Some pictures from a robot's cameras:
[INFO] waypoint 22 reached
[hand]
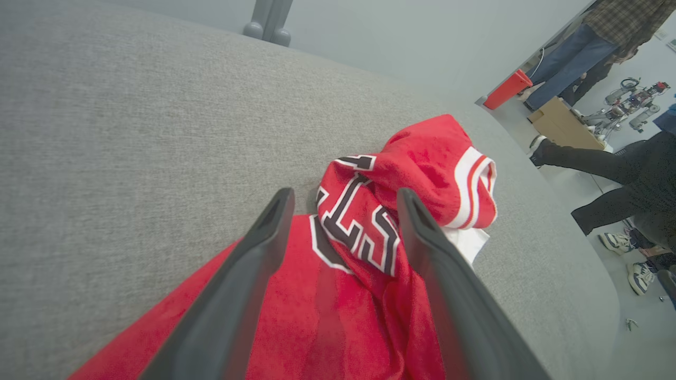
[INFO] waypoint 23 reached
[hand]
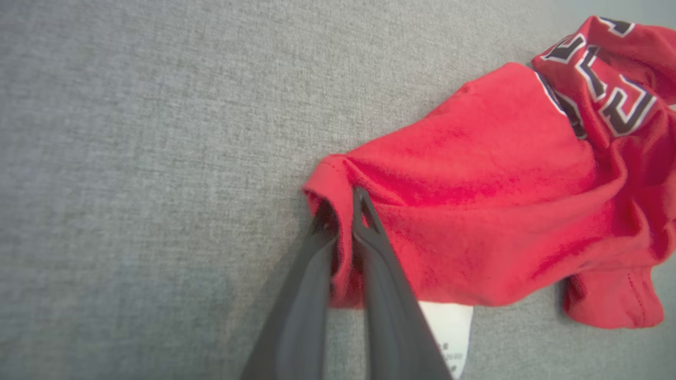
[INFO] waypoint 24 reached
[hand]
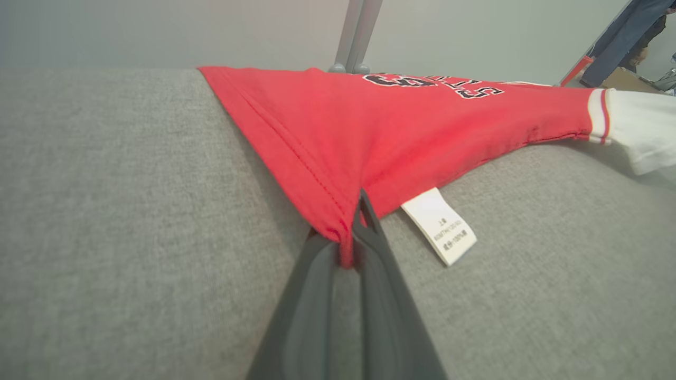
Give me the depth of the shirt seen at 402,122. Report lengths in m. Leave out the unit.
0.154

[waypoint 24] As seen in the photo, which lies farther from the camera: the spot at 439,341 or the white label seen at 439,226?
white label seen at 439,226

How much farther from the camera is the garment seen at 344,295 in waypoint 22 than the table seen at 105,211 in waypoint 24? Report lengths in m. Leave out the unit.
0.049

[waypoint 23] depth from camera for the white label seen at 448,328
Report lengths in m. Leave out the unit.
0.100

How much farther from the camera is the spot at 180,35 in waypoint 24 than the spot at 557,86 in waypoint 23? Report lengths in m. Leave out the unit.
0.221

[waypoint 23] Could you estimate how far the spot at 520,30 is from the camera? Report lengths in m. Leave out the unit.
0.201

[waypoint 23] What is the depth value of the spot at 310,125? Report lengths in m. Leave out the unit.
0.103

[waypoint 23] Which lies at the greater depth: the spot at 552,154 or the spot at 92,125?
spot at 552,154

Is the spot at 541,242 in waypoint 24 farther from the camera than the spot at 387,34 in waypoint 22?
No.

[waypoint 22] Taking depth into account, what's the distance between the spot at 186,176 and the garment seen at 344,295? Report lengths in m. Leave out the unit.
0.111

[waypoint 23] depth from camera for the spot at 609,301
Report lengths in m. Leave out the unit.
0.126

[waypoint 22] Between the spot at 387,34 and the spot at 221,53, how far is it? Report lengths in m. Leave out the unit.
0.580

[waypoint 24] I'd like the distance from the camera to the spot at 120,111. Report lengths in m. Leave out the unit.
0.123

